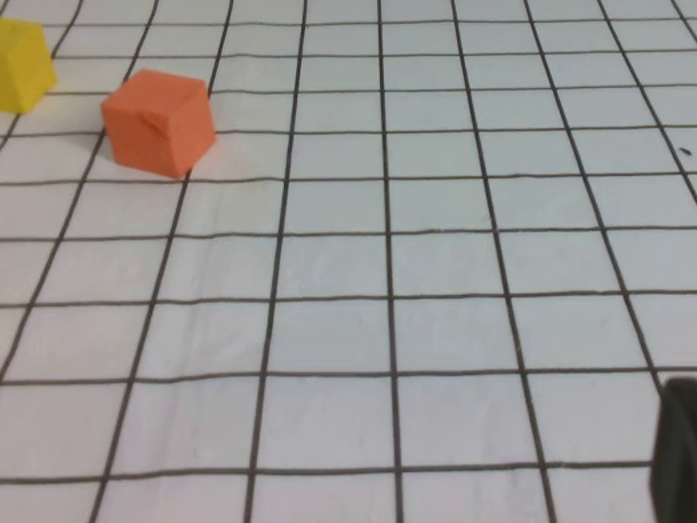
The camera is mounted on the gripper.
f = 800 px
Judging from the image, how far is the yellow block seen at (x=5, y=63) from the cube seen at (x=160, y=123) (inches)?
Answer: I'd say 3.4 in.
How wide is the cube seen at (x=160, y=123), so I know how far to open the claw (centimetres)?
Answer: roughly 4.6 cm
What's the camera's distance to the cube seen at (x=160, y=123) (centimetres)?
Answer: Close to 31.7 cm.
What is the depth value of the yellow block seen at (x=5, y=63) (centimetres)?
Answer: It's about 34.7 cm away.
